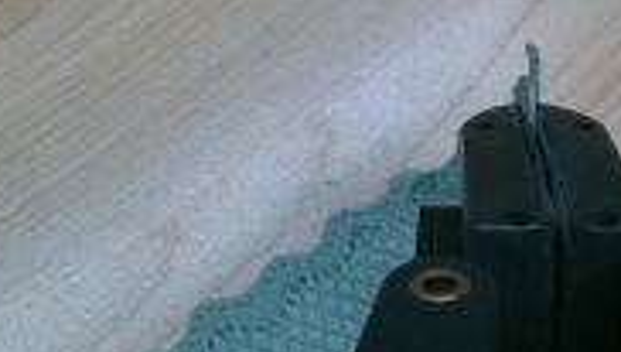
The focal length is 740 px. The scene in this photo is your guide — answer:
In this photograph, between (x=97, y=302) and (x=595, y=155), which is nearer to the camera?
(x=595, y=155)

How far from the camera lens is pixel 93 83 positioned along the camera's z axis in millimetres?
149

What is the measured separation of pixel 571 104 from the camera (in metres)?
0.144

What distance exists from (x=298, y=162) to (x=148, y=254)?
0.030 meters

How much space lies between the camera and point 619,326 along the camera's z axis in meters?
0.077

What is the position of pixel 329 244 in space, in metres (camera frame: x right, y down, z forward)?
(0.004, 0.012, 0.134)

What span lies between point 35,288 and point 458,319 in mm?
89

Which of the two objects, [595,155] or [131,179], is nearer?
[595,155]

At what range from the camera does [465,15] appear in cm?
15.2

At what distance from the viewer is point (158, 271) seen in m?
0.135

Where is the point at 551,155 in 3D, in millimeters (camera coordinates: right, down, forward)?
(32, -3, 94)

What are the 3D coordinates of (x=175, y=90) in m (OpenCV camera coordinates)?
(-0.025, -0.016, 0.148)

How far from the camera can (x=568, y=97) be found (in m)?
0.145

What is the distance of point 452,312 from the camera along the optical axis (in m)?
0.069

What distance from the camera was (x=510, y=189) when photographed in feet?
0.285

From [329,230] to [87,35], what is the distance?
61mm

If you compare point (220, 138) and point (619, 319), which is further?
point (220, 138)

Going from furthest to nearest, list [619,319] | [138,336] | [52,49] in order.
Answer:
[52,49]
[138,336]
[619,319]

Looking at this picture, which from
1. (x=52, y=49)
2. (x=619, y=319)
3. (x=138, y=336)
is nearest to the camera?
(x=619, y=319)

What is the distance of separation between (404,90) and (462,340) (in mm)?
87

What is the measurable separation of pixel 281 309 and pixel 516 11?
82 millimetres

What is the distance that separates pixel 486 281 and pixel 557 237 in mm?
13

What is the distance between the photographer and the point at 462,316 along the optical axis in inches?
2.70
